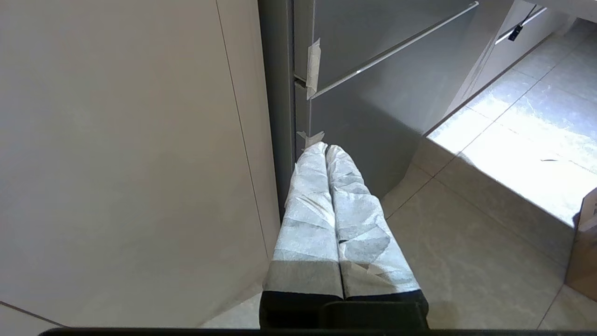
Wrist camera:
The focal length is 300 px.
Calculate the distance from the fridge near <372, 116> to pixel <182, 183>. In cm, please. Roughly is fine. 46cm
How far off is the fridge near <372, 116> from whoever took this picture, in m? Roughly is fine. 0.73m
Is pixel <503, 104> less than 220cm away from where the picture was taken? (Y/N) Y
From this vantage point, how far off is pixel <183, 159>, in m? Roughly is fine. 0.54m
